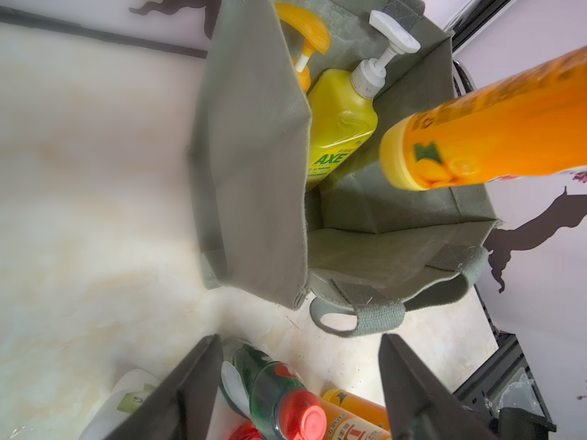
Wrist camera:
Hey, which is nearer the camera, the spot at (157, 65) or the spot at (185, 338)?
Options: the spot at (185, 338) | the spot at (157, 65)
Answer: the spot at (185, 338)
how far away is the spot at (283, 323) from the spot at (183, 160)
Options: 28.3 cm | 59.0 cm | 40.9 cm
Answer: 28.3 cm
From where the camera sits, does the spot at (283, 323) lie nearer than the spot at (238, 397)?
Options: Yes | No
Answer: No
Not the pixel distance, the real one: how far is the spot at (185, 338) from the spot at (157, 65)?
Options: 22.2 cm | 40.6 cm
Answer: 40.6 cm
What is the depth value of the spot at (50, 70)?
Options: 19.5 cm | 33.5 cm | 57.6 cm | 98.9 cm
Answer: 33.5 cm
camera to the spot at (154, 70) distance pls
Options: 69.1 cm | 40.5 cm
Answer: 40.5 cm
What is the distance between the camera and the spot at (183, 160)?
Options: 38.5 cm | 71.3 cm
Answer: 38.5 cm
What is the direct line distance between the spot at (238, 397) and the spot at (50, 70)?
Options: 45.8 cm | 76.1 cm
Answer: 45.8 cm
